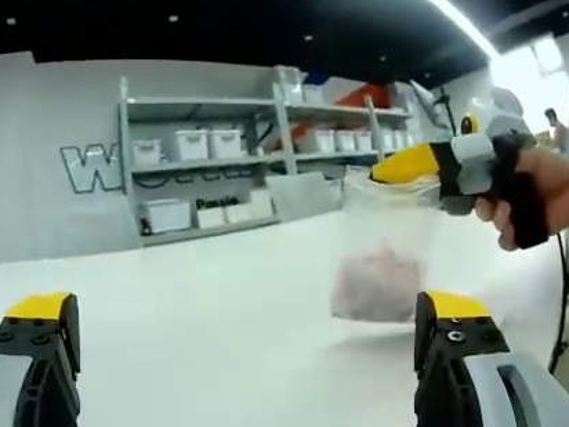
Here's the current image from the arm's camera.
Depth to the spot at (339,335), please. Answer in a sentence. The camera is separated from the spot at (339,335) by 0.272 m.
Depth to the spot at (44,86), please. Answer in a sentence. The camera is separated from the spot at (44,86) by 2.154 m.
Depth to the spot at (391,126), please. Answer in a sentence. The camera is separated from the spot at (391,126) by 4.758 m.
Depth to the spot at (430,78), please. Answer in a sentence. The camera is separated from the spot at (430,78) by 4.818 m.
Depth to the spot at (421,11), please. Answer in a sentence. The camera is separated from the spot at (421,11) by 2.814 m.
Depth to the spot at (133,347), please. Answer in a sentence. The camera is separated from the spot at (133,347) by 0.270 m.
